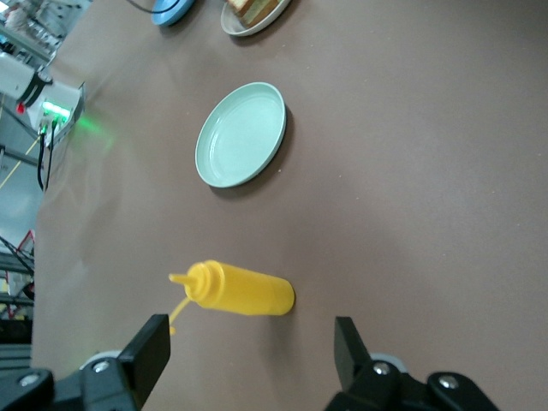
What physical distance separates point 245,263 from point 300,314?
12.0 centimetres

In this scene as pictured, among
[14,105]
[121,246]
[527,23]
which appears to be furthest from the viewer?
[14,105]

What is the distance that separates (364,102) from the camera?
464 millimetres

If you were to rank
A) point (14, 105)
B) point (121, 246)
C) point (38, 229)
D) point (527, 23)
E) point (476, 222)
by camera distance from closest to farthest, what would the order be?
point (476, 222), point (527, 23), point (121, 246), point (38, 229), point (14, 105)

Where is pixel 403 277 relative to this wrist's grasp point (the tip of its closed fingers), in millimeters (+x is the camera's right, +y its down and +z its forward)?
(149, 17, 194)

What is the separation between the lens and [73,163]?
101.2 centimetres

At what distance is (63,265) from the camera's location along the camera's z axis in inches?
32.47

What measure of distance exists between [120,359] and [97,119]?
108.3 cm

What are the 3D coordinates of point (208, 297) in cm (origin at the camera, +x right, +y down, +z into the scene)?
(-6.5, 8.7, 31.8)

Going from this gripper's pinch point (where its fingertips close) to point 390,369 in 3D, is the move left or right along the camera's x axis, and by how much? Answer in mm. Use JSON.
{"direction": "right", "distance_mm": 48}

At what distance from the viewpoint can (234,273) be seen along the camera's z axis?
0.340 metres

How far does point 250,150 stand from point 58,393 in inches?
18.96

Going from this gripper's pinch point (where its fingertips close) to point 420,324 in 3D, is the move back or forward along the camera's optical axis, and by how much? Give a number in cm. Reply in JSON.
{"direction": "forward", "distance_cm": 16.9}

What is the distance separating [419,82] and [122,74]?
92.3 centimetres

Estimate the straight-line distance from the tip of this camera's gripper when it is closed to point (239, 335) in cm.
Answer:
31.7

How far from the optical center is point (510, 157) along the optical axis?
1.103 feet

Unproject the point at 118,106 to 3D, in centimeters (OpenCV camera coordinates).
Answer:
(-45.8, -29.2, 95.7)

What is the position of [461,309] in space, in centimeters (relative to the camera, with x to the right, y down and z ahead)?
(17.9, 9.9, 31.7)

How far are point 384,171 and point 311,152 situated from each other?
12.0cm

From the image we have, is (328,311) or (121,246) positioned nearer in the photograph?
(328,311)

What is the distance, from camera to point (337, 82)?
1.658ft

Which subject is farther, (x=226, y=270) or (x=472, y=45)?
(x=472, y=45)

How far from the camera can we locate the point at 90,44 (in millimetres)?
1330

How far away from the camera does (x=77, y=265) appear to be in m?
0.785

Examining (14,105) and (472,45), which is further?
(14,105)

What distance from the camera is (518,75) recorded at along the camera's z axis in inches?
14.12

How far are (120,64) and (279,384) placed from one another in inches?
42.27
